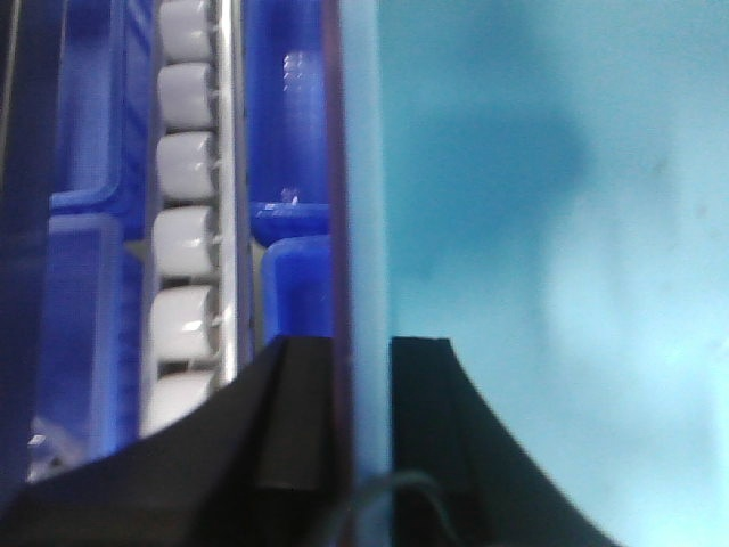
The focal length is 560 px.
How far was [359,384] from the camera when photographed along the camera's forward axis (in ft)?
0.30

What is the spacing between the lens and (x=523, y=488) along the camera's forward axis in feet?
0.23

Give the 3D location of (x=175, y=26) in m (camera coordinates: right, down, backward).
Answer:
(-0.088, -0.111, -0.282)

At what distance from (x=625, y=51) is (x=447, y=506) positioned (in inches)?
7.59

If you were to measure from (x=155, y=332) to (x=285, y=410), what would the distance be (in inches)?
6.87

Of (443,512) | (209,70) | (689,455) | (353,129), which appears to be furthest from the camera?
(209,70)

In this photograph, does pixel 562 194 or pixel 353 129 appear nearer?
pixel 353 129

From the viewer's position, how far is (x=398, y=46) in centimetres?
21.0

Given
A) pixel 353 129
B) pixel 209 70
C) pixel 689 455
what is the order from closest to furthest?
pixel 353 129, pixel 689 455, pixel 209 70

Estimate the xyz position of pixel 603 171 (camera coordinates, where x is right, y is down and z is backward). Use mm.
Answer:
(91, -28, -203)

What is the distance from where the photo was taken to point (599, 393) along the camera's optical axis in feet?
0.64

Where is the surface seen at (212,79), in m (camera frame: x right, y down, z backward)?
(-0.068, -0.083, -0.275)

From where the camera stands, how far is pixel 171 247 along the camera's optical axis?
9.77 inches

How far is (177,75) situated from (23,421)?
0.17m

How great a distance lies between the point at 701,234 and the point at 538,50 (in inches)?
3.45

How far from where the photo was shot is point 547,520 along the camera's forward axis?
6.3 centimetres

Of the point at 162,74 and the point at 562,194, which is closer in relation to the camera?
the point at 562,194

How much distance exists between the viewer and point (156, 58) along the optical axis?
0.29 metres

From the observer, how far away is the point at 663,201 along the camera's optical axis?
20.1cm

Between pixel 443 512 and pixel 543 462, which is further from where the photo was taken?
pixel 543 462

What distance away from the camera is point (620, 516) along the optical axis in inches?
7.53

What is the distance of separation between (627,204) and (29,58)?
0.25 m

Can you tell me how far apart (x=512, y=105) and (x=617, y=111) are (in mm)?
38
